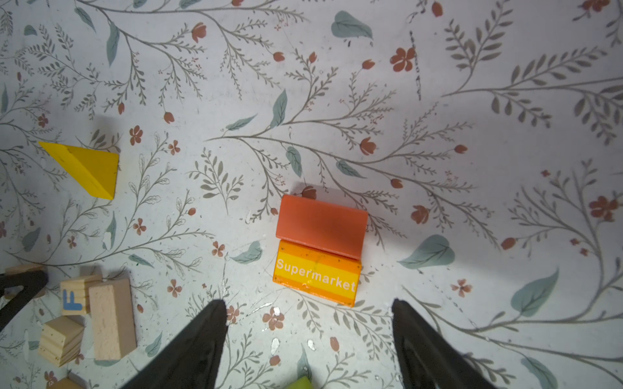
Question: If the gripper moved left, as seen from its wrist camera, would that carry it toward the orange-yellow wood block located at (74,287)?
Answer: yes

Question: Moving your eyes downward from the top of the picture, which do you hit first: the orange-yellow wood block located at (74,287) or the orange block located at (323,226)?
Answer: the orange block

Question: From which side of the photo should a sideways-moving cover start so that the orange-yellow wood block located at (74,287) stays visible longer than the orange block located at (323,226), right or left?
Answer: right

